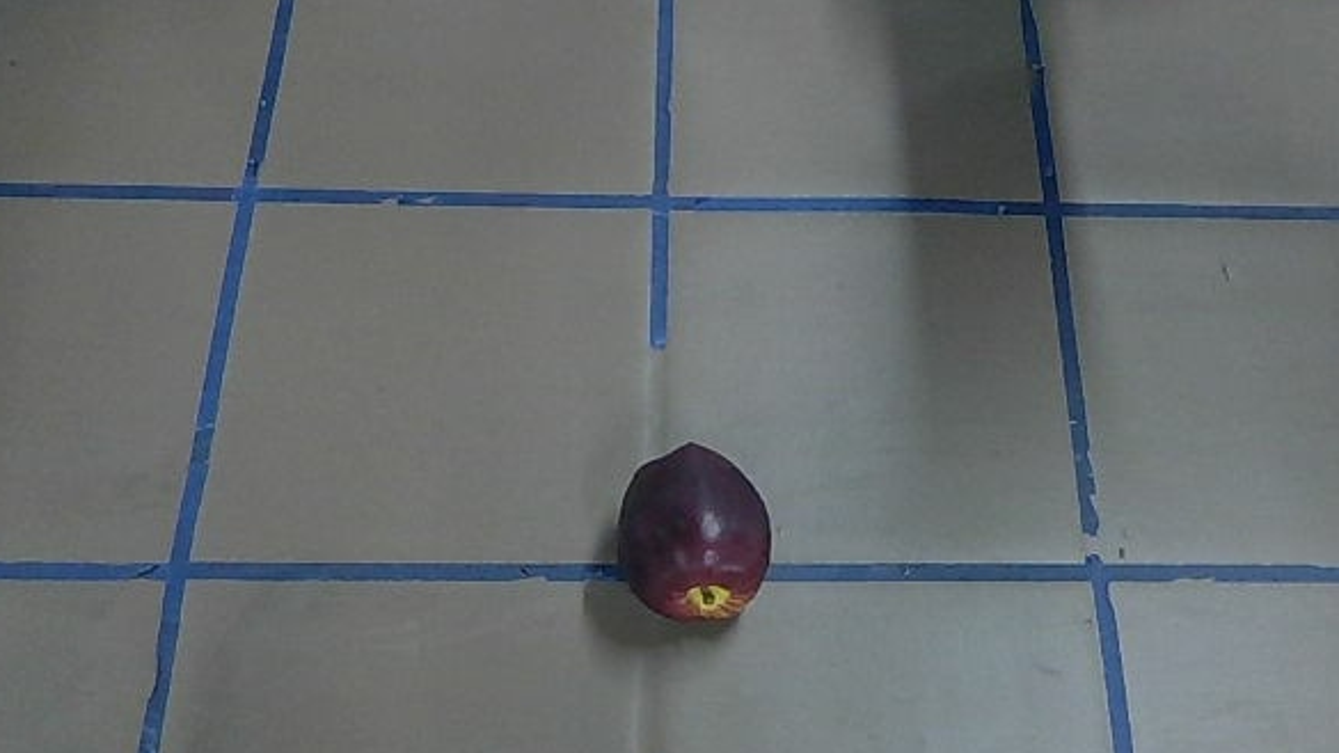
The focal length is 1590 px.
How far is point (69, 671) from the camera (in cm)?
80.9
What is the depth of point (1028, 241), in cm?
97.0
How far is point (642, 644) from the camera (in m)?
0.833
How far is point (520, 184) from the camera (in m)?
0.974
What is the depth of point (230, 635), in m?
0.827
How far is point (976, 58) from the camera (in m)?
1.039
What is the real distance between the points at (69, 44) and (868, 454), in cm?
56.9
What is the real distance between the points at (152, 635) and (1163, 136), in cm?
66.3
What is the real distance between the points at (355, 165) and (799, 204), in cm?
27.3
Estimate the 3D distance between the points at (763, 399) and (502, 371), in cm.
15.0
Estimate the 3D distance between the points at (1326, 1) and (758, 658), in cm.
60.5
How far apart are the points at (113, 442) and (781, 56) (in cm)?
46.6
